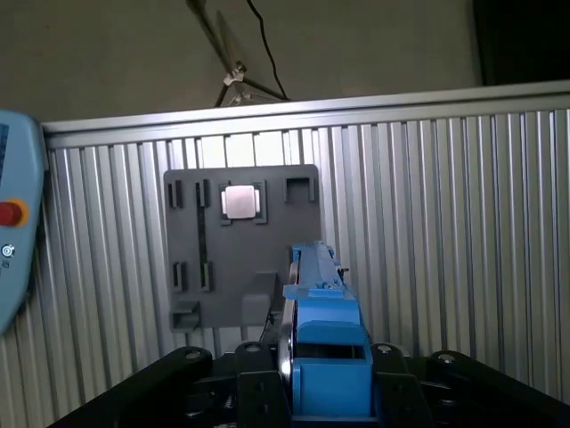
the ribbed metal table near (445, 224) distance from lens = 474 mm
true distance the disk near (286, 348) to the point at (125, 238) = 425 mm
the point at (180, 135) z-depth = 469 mm
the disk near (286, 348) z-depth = 111 mm
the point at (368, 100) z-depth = 465 mm
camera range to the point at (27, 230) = 438 mm
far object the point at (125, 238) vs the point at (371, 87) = the point at (371, 87)
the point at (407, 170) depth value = 474 mm
